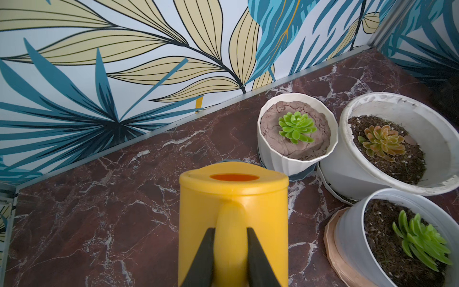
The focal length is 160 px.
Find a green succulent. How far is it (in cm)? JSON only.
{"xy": [295, 124], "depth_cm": 31.6}
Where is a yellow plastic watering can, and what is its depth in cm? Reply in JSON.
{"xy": [233, 228], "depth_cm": 7.7}
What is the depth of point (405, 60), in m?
0.532
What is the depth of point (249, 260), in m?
0.069
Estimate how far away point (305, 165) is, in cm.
29.3
